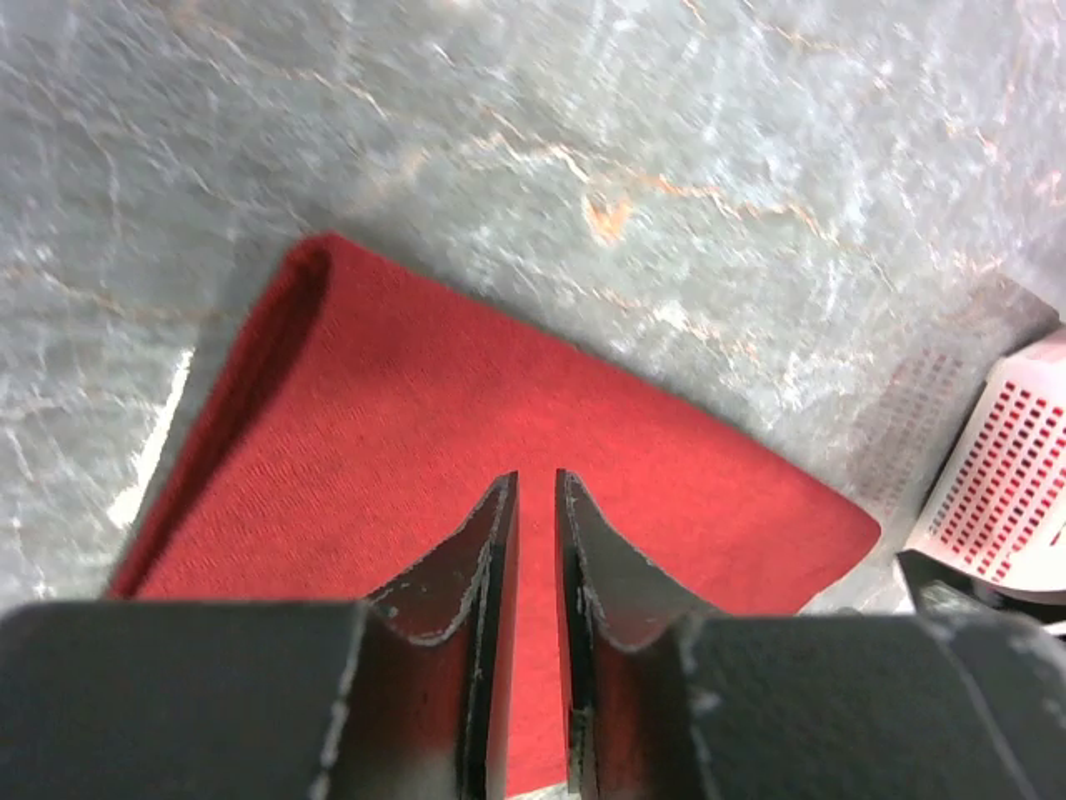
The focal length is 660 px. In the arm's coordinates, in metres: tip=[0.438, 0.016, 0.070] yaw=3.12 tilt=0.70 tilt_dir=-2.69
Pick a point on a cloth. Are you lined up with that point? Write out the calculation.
Cloth: at (375, 392)
Where the gripper would land if lowered straight down: (415, 380)
Gap right in the image ≈ -0.012 m
Gap up in the image ≈ 0.001 m
Image right, in the arm's axes = (cos(yaw), sin(yaw)) = (cos(3.12), sin(3.12)) = (-1.000, 0.022)
Image up, in the arm's axes = (-sin(yaw), cos(yaw)) = (-0.022, -1.000)
Move = gap right × image right + gap up × image up = -0.012 × (-1.000, 0.022) + 0.001 × (-0.022, -1.000) = (0.012, -0.001) m
Goal = tip + move = (0.438, 0.016) + (0.012, -0.001) = (0.450, 0.015) m
Distance to move = √(0.012² + (-0.001)²) = 0.012 m
Lined up (within 0.02 m)? 0.012 < 0.02, so yes
